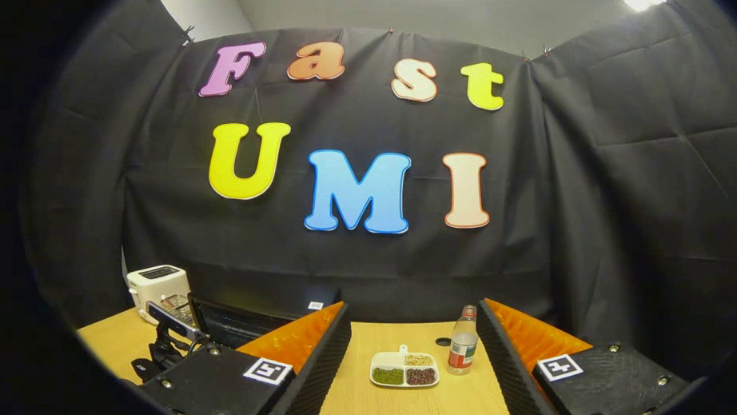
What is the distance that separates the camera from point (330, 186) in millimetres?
801

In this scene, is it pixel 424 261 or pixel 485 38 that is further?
pixel 485 38

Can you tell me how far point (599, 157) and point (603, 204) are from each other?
7.11 inches

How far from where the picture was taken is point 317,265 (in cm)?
79.4

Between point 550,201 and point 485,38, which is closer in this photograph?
point 550,201

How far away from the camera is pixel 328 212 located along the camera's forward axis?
0.797 meters

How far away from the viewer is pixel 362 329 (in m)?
0.716

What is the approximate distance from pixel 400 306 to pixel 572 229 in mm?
651

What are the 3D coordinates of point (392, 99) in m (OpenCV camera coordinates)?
(0.072, -0.432, 0.836)

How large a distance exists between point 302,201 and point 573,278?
3.099ft

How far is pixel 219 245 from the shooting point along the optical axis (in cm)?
80.1

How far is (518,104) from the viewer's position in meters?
0.848

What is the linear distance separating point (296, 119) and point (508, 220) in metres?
0.842

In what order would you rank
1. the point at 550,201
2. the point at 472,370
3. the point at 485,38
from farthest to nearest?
the point at 485,38
the point at 550,201
the point at 472,370

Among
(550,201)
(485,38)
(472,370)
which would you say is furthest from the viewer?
(485,38)

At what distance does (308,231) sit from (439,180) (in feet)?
1.506

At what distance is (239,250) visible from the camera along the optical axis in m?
0.801

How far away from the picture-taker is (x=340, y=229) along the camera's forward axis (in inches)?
31.54

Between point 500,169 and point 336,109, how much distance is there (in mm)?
624

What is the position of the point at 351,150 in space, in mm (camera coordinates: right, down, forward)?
(-59, -207, 816)

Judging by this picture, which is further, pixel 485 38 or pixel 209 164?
pixel 485 38

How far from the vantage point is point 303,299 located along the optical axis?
55.6cm

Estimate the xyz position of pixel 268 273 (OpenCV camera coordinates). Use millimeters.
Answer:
(-339, 247, 793)
